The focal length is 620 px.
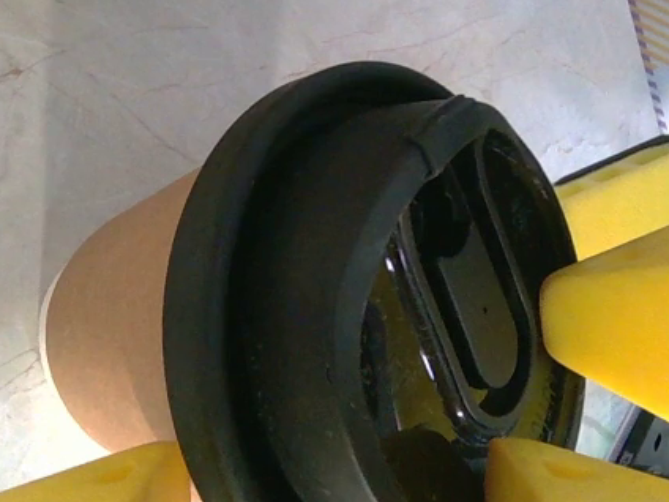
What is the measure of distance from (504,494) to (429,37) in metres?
0.235

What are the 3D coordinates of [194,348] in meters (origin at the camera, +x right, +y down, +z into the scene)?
(-0.017, 0.012, 0.076)

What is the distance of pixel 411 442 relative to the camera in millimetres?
87

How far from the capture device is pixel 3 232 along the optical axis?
144mm

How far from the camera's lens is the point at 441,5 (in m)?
0.288

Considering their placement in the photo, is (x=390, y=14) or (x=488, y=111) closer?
(x=488, y=111)

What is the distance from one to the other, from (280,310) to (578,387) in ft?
0.231

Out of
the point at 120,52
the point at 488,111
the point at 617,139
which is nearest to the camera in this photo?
the point at 488,111

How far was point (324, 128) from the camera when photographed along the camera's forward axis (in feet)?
0.306

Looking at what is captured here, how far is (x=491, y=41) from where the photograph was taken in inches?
12.55

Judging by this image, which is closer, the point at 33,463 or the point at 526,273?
the point at 526,273

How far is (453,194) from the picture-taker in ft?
0.325

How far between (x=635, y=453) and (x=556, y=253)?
1.077 ft

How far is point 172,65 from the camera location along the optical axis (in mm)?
181

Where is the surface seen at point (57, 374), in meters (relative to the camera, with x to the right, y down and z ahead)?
(-0.065, 0.029, 0.145)

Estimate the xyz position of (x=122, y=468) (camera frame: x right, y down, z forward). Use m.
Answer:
(-0.028, 0.028, 0.080)

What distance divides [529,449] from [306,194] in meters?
0.046

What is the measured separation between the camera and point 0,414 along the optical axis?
140 mm

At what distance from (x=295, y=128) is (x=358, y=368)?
0.037 metres

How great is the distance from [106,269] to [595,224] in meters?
0.115

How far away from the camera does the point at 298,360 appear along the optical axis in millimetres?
74

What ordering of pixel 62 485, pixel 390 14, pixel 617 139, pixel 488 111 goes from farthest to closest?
pixel 617 139 > pixel 390 14 > pixel 488 111 > pixel 62 485
